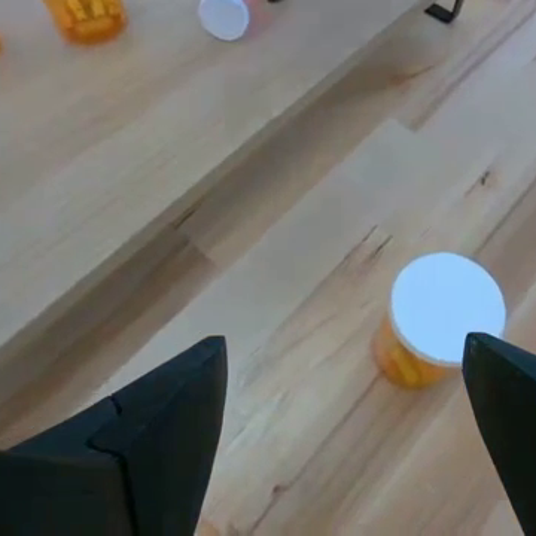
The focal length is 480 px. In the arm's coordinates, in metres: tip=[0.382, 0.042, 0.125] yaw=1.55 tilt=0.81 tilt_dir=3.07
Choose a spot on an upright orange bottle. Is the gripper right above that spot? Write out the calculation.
Upright orange bottle: at (438, 322)
Going straight down, the gripper lands at: (308, 438)
Offset right in the image ~ 0.044 m
Offset up in the image ~ 0.033 m
Image right, in the arm's axes = (cos(yaw), sin(yaw)) = (cos(1.55), sin(1.55)) = (0.021, 1.000)
Image up, in the arm's axes = (-sin(yaw), cos(yaw)) = (-1.000, 0.021)
Move = offset right * image right + offset up * image up = 0.044 * (0.021, 1.000) + 0.033 * (-1.000, 0.021) = (-0.032, 0.045) m
New position = tip + move = (0.382, 0.042) + (-0.032, 0.045) = (0.350, 0.087) m
Length of the move = sqrt((-0.032)**2 + 0.045**2) = 0.055 m
Lined up (within 0.02 m)? 0.055 >= 0.02, so no
